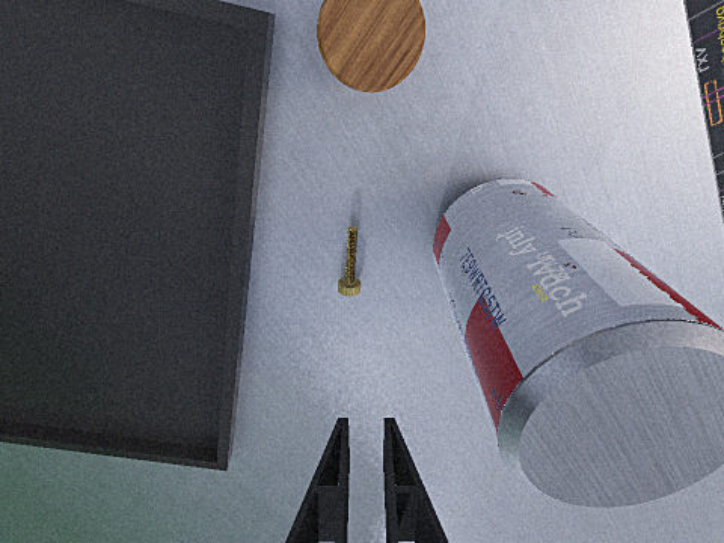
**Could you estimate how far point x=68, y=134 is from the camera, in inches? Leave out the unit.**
7.4

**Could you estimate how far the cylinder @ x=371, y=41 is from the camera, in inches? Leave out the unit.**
5.1

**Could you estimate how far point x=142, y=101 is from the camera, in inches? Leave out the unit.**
7.1

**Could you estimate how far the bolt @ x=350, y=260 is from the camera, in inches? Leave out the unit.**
8.3

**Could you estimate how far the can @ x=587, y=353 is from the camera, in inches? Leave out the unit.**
3.8

